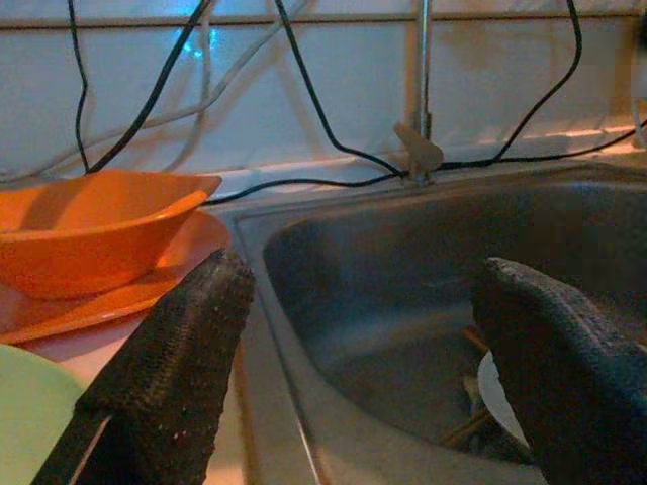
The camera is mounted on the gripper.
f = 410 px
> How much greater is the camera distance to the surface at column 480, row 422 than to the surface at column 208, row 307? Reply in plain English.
Behind the surface at column 208, row 307, at a greater camera distance, sits the surface at column 480, row 422, by 279 millimetres.
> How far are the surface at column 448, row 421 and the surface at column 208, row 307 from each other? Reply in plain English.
The distance separating the surface at column 448, row 421 and the surface at column 208, row 307 is roughly 386 millimetres.
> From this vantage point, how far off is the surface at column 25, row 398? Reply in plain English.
The z-distance from the camera to the surface at column 25, row 398 is 171 millimetres.
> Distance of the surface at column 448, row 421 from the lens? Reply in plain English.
From where the picture was taken, the surface at column 448, row 421 is about 400 millimetres away.
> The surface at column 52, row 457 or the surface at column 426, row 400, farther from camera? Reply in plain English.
Comparing how far the surface at column 52, row 457 and the surface at column 426, row 400 are from the camera, the farther is the surface at column 426, row 400.
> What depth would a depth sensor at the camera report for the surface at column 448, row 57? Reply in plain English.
As far as I can tell, the surface at column 448, row 57 is 542 millimetres from the camera.
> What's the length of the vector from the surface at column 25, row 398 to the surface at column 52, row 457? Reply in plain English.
The direct distance between the surface at column 25, row 398 and the surface at column 52, row 457 works out to 151 millimetres.
